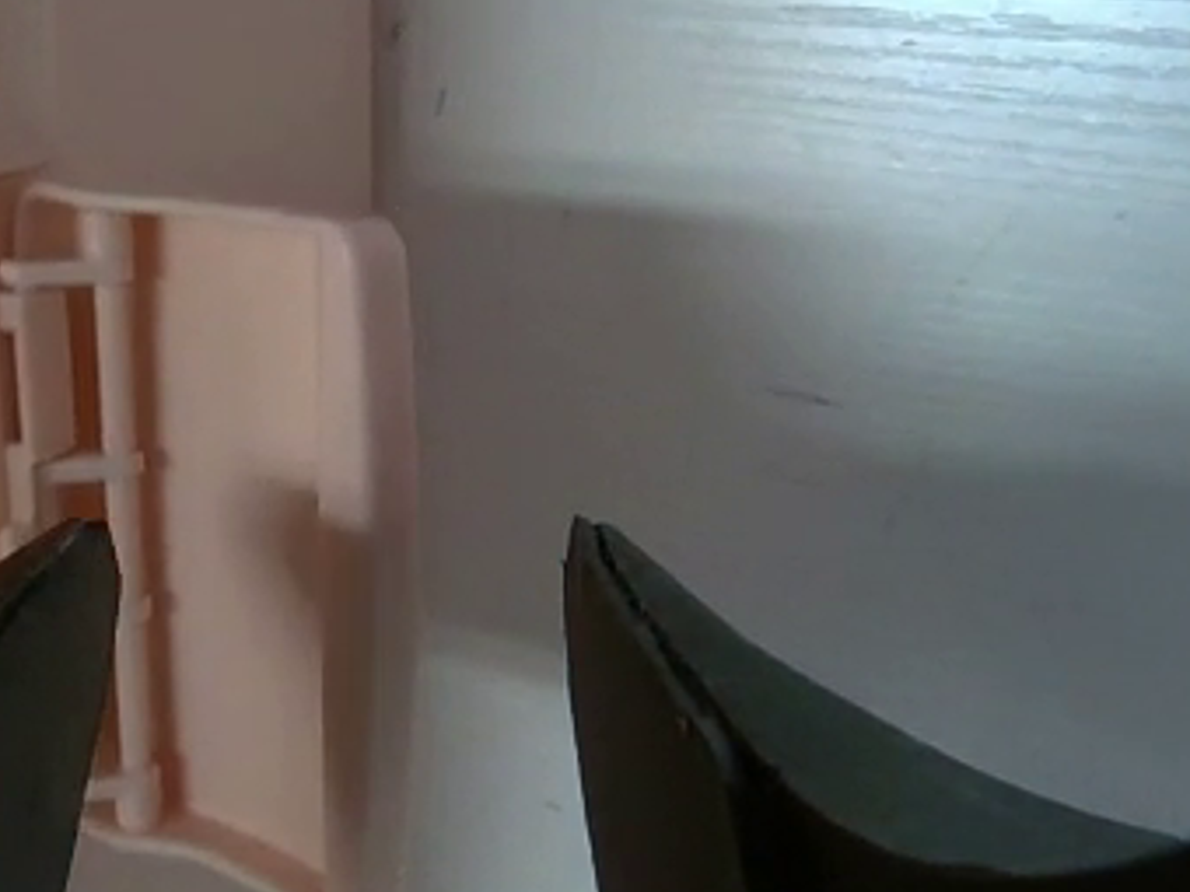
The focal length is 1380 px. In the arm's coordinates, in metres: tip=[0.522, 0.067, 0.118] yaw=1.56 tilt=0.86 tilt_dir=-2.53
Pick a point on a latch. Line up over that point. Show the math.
Latch: pixel (215, 554)
Spot straight below the gripper: (348, 546)
Error right in the picture ≈ -0.021 m
Error up in the picture ≈ -0.005 m
Picture right, in the arm's axes = (cos(yaw), sin(yaw)) = (cos(1.56), sin(1.56)) = (0.011, 1.000)
Picture up, in the arm's axes = (-sin(yaw), cos(yaw)) = (-1.000, 0.011)
Move = error right · picture right + error up · picture up = -0.021 · (0.011, 1.000) + (-0.005) · (-1.000, 0.011) = (0.005, -0.021) m
New position = tip + move = (0.522, 0.067) + (0.005, -0.021) = (0.527, 0.046) m
Length of the move = √(0.005² + (-0.021)²) = 0.022 m
Already lined up (within 0.02 m)? 0.022 ≥ 0.02, so no
